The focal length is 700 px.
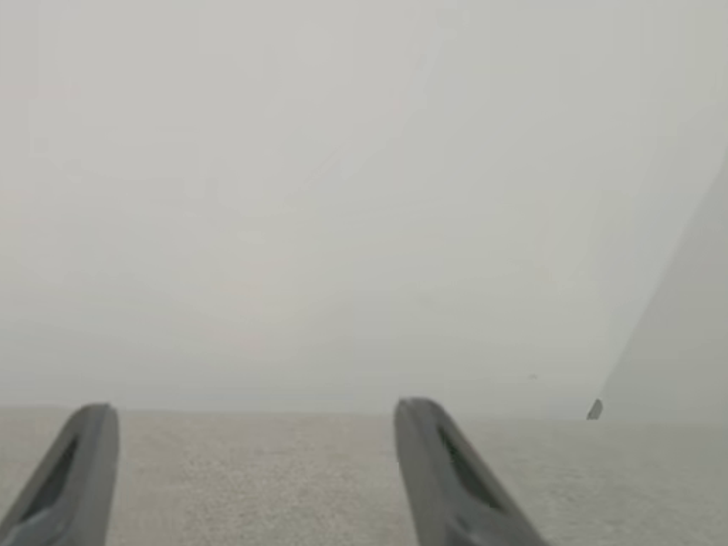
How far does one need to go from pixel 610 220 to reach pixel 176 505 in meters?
0.51

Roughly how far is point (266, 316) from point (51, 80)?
0.23 meters

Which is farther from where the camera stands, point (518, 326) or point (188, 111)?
point (518, 326)

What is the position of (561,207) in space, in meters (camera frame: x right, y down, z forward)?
(0.166, -0.055, 0.632)

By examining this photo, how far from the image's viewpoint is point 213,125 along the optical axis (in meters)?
0.45

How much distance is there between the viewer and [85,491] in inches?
3.09

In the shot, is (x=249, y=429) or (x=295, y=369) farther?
(x=295, y=369)

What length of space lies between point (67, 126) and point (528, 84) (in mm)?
341

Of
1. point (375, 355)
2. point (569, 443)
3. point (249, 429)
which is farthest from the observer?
point (375, 355)

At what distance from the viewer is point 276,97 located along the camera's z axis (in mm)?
460

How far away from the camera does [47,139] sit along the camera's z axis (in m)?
0.40

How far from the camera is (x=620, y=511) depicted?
1.257 feet

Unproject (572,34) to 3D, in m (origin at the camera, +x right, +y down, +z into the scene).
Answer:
(0.154, -0.178, 0.559)

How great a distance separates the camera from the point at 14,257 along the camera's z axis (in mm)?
412

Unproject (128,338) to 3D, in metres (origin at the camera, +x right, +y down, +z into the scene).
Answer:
(-0.164, 0.045, 0.471)

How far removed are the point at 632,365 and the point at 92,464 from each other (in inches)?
30.42

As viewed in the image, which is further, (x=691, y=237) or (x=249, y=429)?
(x=691, y=237)

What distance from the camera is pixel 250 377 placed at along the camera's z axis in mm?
536

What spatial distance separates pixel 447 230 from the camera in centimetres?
58.1

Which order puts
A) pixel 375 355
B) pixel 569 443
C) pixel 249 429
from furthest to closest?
pixel 375 355 → pixel 569 443 → pixel 249 429

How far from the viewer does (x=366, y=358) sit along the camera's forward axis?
58.9cm

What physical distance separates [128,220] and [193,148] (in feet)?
0.21

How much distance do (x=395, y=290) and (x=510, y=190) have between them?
12.4 cm
